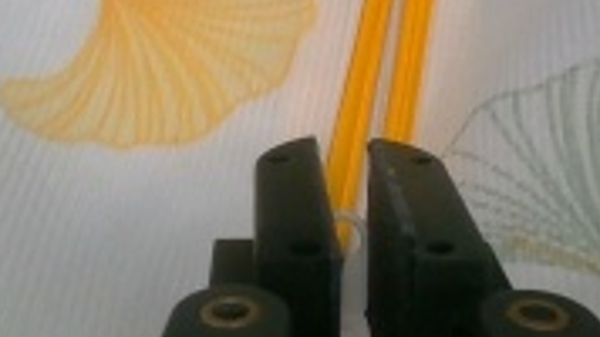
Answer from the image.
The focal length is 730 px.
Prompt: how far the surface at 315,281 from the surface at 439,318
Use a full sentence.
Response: The surface at 315,281 and the surface at 439,318 are 1.3 cm apart.

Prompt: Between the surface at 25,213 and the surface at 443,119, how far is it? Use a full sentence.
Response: The vector from the surface at 443,119 to the surface at 25,213 has a length of 6.5 cm.

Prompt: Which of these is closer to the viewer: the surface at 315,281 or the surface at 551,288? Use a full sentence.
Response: Measured from the camera, the closer of the surface at 315,281 and the surface at 551,288 is the surface at 315,281.

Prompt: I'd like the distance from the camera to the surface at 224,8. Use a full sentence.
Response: From the lens, the surface at 224,8 is about 12.2 cm away.

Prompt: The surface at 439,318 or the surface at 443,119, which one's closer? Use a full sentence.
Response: Of the surface at 439,318 and the surface at 443,119, the one nearer the lens is the surface at 439,318.

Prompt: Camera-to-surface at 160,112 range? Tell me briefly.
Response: The depth of the surface at 160,112 is 11.3 cm.

